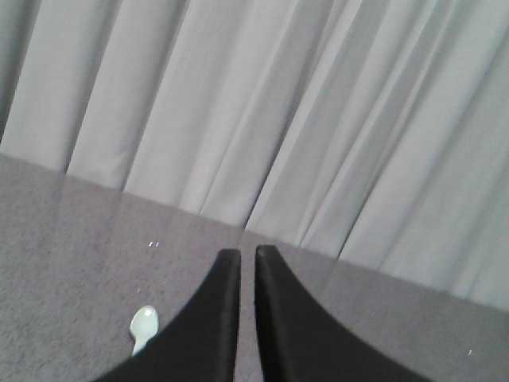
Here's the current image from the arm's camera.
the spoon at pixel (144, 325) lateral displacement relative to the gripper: 115 mm left
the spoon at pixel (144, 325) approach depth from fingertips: 278 mm
